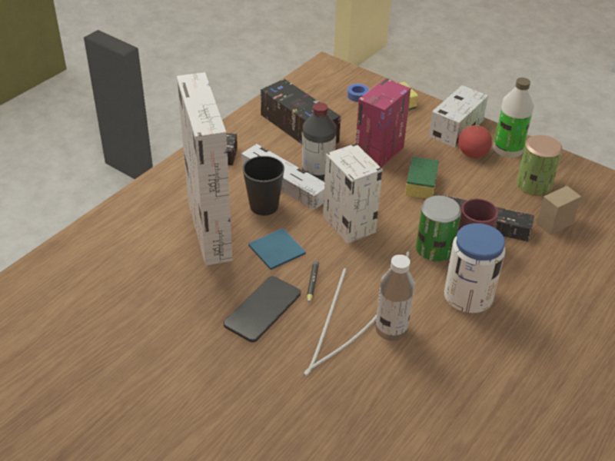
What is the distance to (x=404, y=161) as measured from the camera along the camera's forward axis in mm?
1866

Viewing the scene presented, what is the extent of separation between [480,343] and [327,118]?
0.556m

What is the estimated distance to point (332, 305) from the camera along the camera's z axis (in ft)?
5.050

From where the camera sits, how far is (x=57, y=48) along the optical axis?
3.748 metres

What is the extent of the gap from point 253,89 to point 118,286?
2319 millimetres

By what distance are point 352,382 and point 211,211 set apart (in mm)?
393

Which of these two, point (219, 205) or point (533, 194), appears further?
point (533, 194)

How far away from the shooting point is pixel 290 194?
176.6 centimetres

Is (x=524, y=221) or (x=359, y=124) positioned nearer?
(x=524, y=221)

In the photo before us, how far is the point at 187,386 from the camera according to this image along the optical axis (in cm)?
140.6

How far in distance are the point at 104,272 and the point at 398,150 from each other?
2.291 feet

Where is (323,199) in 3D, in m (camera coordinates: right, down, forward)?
(0.032, -0.064, 1.746)

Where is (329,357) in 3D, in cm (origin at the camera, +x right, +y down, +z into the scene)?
(3.7, 21.7, 145.3)

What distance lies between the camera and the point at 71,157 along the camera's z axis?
11.090 ft

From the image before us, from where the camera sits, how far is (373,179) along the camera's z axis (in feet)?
5.217

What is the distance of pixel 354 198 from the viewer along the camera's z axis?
5.230 ft
